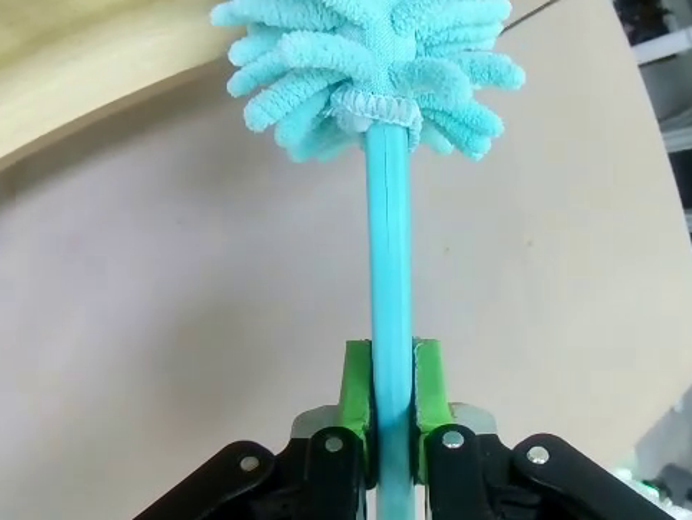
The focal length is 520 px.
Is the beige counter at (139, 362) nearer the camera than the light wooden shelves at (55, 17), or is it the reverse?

The light wooden shelves, by the look of it.

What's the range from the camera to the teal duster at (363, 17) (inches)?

The teal duster at (363, 17) sits about 4.1 in away.

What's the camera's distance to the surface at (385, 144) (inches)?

It's about 4.6 in away.

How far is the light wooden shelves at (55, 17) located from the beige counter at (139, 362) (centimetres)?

Just about 22.7 cm.

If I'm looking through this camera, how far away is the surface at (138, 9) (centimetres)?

16.4 cm from the camera.

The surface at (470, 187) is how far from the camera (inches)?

I'd say 15.6 in.

